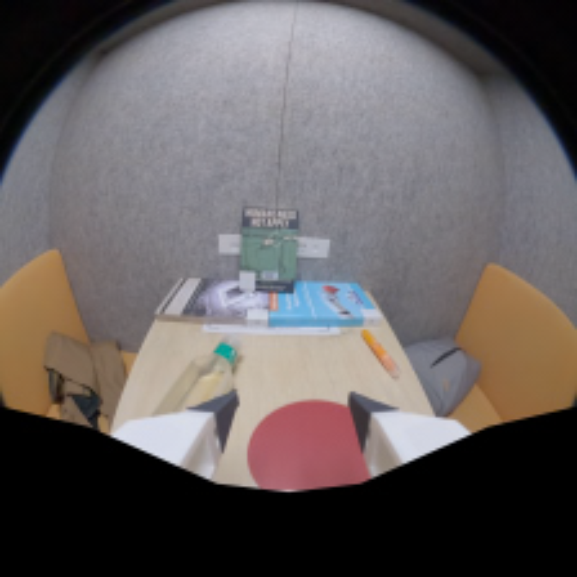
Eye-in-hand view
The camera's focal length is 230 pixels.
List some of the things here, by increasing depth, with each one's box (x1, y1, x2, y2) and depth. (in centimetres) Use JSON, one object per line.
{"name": "red round mat", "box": [247, 402, 368, 489], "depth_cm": 23.5}
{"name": "clear plastic bottle", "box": [155, 337, 240, 415], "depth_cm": 30.4}
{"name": "orange marker", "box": [361, 330, 399, 379], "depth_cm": 37.9}
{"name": "gray bag", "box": [404, 337, 482, 417], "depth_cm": 49.3}
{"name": "black and white book", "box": [155, 278, 270, 325], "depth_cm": 49.8}
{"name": "blue book", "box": [268, 281, 381, 327], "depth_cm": 52.5}
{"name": "green book", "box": [240, 206, 299, 294], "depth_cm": 53.9}
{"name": "white wall socket", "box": [219, 234, 330, 258], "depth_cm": 56.8}

